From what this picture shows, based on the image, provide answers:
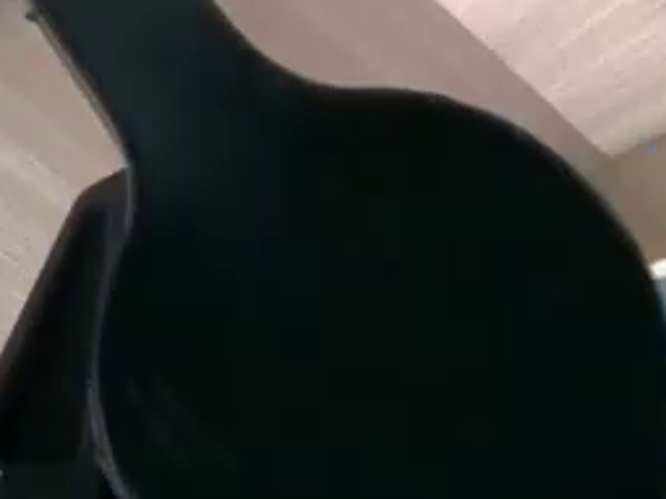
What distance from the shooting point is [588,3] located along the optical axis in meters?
0.657

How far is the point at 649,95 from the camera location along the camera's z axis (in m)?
0.703

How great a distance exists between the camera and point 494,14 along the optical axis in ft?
2.240

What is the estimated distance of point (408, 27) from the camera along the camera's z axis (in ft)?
2.186

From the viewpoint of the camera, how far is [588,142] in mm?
754

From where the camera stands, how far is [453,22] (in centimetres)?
70.1

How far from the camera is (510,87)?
2.351ft

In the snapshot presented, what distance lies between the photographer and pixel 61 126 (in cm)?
44.4

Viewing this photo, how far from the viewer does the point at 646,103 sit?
70.7cm
